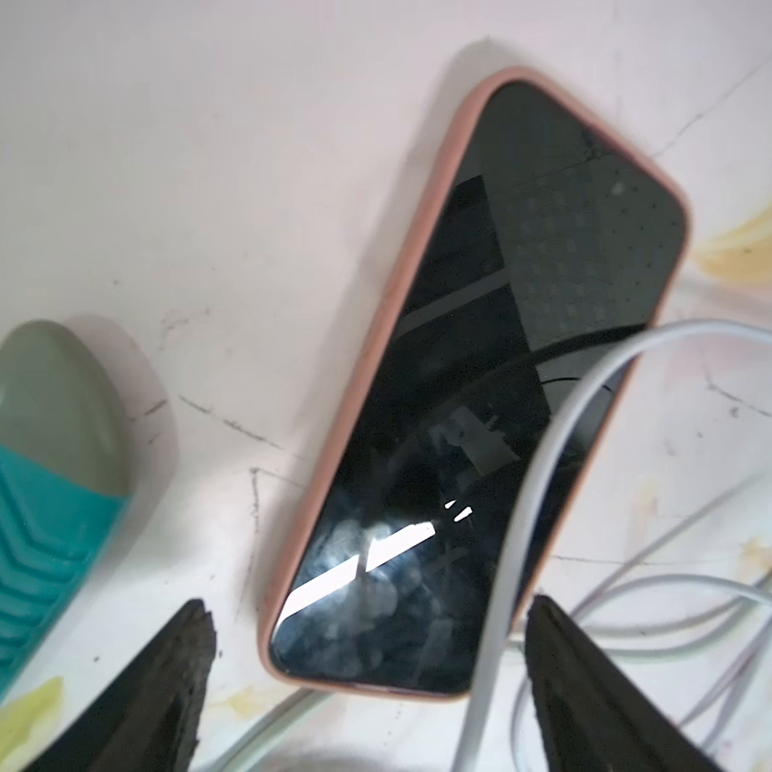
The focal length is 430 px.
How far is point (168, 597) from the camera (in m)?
0.105
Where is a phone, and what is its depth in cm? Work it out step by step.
Pixel: (550, 229)
Endpoints: (367, 692), (595, 117)
Size in the image = √((595 − 367)² + (692 − 117)²) = 619 px
Actual size ≈ 14.6 cm
Distance = focal length × actual size / size in the image = 430 × 14.6 / 619 = 10.1 cm
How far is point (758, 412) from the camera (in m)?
0.162
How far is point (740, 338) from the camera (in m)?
0.149
